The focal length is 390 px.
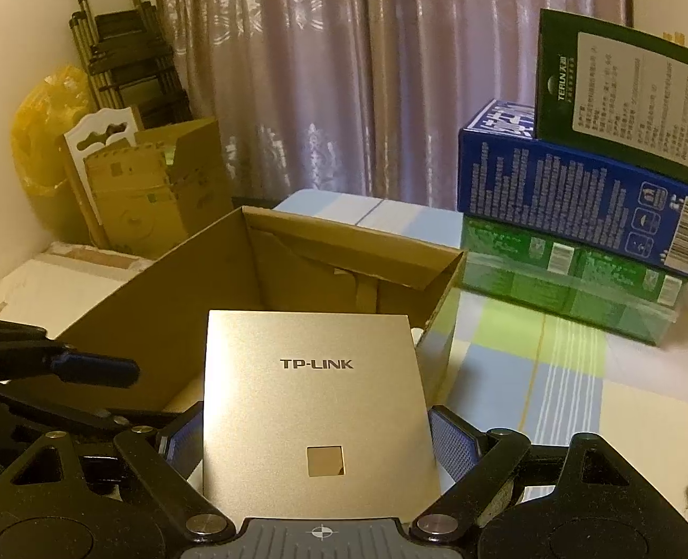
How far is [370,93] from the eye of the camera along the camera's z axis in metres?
1.323

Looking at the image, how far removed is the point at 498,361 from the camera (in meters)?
0.356

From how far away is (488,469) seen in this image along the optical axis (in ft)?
0.236

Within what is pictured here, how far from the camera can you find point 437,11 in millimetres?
1075

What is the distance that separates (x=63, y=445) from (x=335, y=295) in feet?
0.972

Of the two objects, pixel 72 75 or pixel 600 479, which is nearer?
pixel 600 479

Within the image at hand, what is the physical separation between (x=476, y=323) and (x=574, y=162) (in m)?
0.195

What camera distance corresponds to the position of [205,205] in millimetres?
1143

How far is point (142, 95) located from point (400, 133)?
1.147 meters

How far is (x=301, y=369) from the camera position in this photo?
5.20 inches

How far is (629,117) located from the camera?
25.8cm

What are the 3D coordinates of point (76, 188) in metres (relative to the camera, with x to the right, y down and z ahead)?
(-0.898, -0.335, 1.101)

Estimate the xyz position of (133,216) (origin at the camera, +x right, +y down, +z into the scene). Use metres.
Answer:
(-0.646, -0.208, 1.095)

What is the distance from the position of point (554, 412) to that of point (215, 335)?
0.303 metres

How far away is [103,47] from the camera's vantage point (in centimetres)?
123.2

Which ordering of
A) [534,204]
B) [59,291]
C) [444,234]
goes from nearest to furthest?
[534,204] → [444,234] → [59,291]

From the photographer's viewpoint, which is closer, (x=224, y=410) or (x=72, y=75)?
(x=224, y=410)
